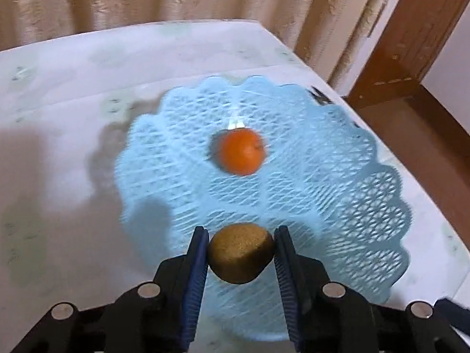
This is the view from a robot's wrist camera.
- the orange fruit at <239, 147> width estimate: 38 mm
